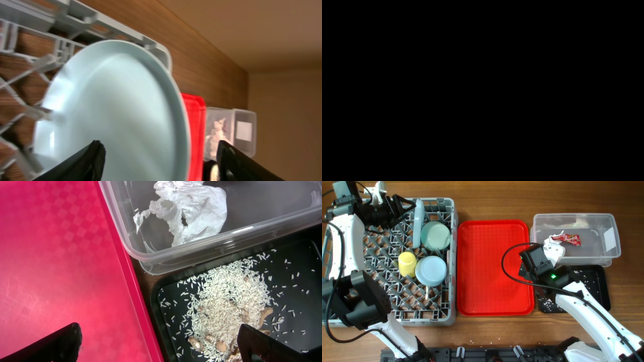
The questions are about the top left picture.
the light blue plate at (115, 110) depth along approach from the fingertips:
0.063m
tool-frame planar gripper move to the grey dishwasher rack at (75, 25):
left by 0.101m, then up by 0.058m
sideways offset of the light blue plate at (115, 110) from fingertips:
left by 0.043m
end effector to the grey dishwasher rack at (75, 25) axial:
0.136m
